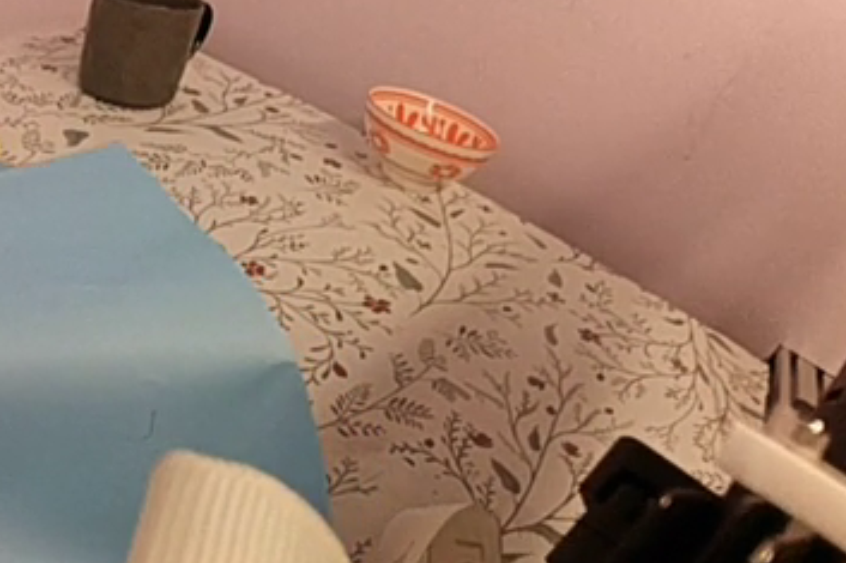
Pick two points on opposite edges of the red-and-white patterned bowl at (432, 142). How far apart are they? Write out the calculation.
True span ≈ 9.9 cm
Edges: (368, 128), (493, 153)
Apparent span = √((493 - 368)² + (153 - 128)²) = 127 px
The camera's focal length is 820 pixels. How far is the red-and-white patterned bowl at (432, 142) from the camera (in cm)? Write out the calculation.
Distance from the camera = focal length · true span / apparent span = 820 · 9.9 / 127 = 63.9 cm
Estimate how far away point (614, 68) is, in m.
0.66
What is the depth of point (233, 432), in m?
0.18
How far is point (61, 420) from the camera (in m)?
0.17
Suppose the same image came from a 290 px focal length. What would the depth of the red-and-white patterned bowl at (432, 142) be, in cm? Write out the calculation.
Distance from the camera = focal length · true span / apparent span = 290 · 9.9 / 127 = 22.6 cm
